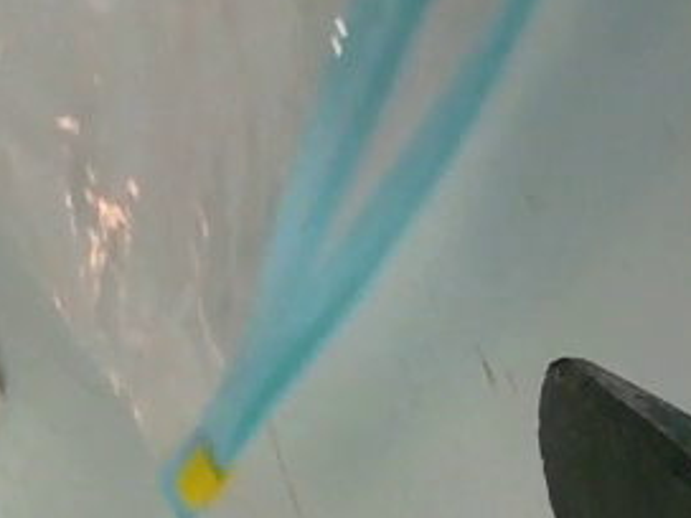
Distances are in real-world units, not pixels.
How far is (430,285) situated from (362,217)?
0.072 feet

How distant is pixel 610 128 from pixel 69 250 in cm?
16.4

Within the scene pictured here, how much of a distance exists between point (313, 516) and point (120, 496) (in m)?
0.074

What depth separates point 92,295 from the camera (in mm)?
306

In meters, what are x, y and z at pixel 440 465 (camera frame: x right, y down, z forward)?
(0.020, 0.046, 0.246)

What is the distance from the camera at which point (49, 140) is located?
0.305 meters

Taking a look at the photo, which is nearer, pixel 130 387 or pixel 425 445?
pixel 425 445

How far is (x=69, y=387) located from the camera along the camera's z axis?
32.1 cm

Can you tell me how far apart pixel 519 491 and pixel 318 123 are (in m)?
0.091

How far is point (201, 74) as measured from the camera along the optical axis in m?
0.266

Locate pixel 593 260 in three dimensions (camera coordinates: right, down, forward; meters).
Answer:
(0.047, 0.000, 0.216)

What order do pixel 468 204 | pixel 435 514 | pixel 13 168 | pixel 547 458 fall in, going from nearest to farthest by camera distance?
pixel 547 458 → pixel 468 204 → pixel 435 514 → pixel 13 168

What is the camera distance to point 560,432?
0.147m

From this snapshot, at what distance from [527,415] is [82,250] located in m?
0.139

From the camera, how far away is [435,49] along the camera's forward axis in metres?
0.227

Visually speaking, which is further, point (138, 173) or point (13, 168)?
point (13, 168)

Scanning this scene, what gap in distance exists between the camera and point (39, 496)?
1.123 ft

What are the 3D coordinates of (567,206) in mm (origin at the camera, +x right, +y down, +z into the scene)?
(42, -10, 217)

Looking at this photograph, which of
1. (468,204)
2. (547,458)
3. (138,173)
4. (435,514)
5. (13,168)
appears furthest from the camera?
(13,168)

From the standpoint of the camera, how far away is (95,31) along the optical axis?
11.25 inches

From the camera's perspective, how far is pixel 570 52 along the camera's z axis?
0.210 metres

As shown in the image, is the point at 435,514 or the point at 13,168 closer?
the point at 435,514

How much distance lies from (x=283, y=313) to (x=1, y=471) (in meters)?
0.144
